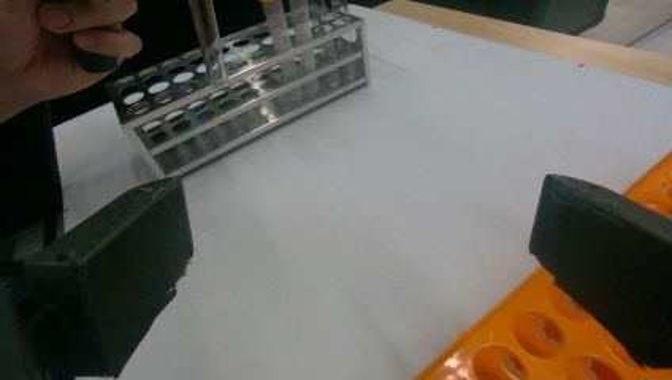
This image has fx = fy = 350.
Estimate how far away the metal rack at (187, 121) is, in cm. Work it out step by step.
True size ~ 24.3 cm
Edges: (127, 136), (365, 38)
Apparent size = sqrt((365 - 127)**2 + (136 - 38)**2) = 257 px
Depth = focal length * true size / apparent size = 350 * 24.3 / 257 = 33.1 cm
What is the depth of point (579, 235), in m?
0.071
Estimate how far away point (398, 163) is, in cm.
29.2
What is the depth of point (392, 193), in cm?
26.9
